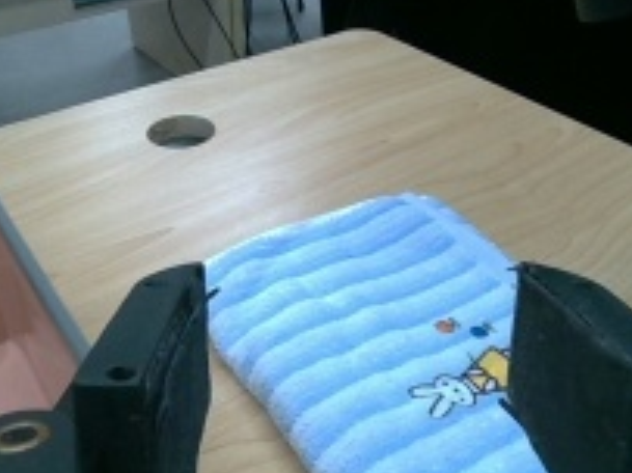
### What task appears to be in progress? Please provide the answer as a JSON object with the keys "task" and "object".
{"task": "handling a folded cloth on a table", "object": "blue towel"}

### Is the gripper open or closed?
Open

### Which one's nearer, the towel near column 409, row 384 or the spot at column 166, row 166?
The towel near column 409, row 384

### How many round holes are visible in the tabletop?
One

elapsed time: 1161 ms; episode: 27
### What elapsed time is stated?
1161 ms

### In this picture, how far from the camera is the spot at column 197, row 17?
158.7cm

